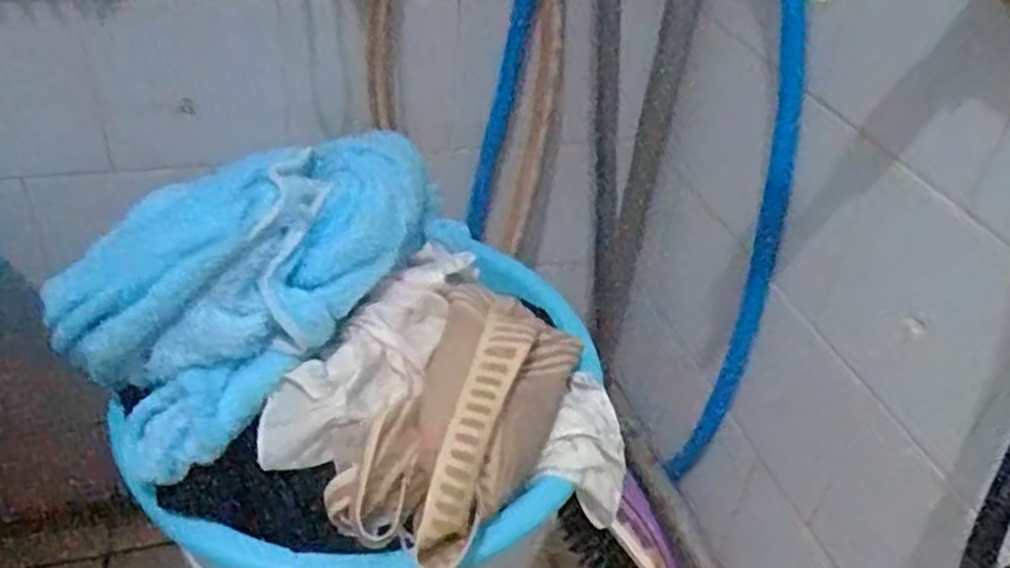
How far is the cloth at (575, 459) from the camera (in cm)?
57.0
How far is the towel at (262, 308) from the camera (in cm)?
54.3
